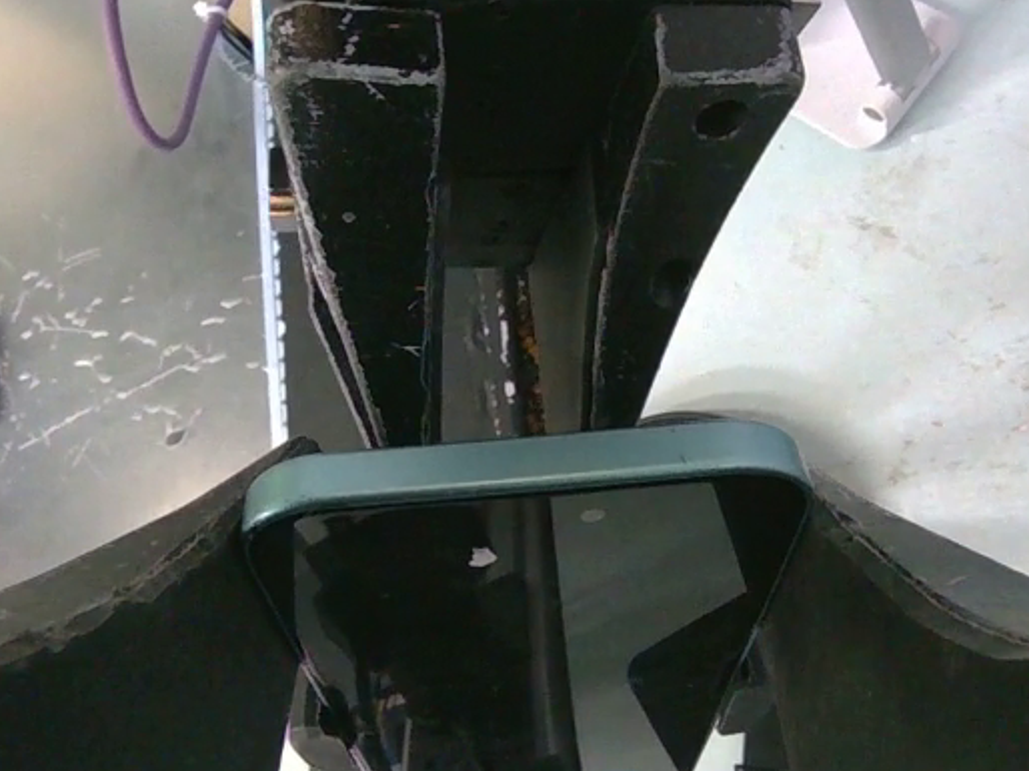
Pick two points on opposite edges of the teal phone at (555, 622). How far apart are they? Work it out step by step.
Physical size ≈ 6.8 cm
Opposite edges: (293, 646), (768, 603)
Size in the image = √((768 − 293)² + (646 − 603)²) = 477 px
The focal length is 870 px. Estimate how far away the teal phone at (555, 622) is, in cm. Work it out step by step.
Depth = focal length × physical size / size in the image = 870 × 6.8 / 477 = 12.4 cm
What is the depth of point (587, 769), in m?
0.16
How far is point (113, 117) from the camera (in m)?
0.50
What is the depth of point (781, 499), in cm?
10.5
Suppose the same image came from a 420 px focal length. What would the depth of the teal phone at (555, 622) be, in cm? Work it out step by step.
Depth = focal length × physical size / size in the image = 420 × 6.8 / 477 = 6.0 cm
